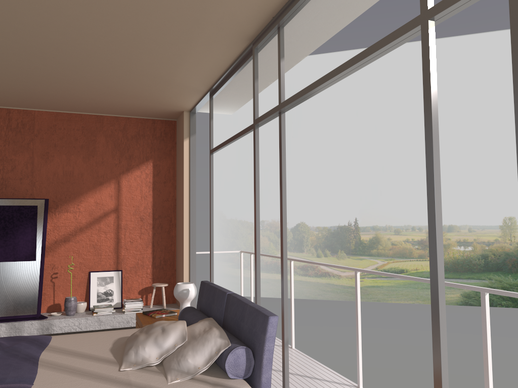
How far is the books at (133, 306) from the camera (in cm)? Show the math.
Edge pixels: (124, 307), (143, 305)
True size ≈ 26.8 cm
Size in the image = √((143 − 124)² + (307 − 305)²) = 19 px
Focal length ≈ 450 px
Depth = focal length × true size ÷ size in the image = 450 × 26.8 ÷ 19 = 634.7 cm
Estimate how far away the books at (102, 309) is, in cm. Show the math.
Edge pixels: (93, 308), (113, 309)
True size ≈ 27.2 cm
Size in the image = √((113 − 93)² + (309 − 308)²) = 20 px
Depth = focal length × true size ÷ size in the image = 450 × 27.2 ÷ 20 = 612.0 cm
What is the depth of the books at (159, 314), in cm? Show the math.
Edge pixels: (144, 314), (173, 311)
True size ≈ 30.1 cm
Size in the image = √((173 − 144)² + (314 − 311)²) = 29 px
Depth = focal length × true size ÷ size in the image = 450 × 30.1 ÷ 29 = 467.1 cm
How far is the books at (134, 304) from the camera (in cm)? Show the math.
Edge pixels: (122, 304), (143, 303)
True size ≈ 29.2 cm
Size in the image = √((143 − 122)² + (304 − 303)²) = 21 px
Depth = focal length × true size ÷ size in the image = 450 × 29.2 ÷ 21 = 625.7 cm
